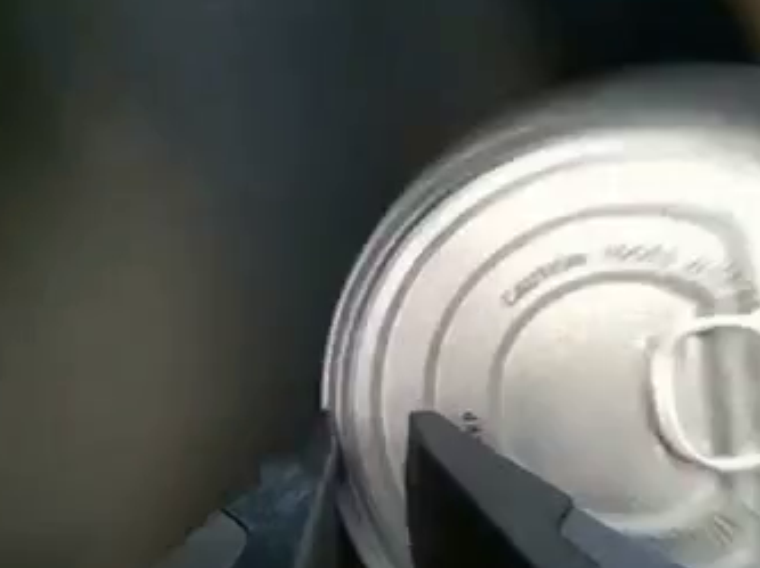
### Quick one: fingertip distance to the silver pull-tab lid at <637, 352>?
around 4.2 cm

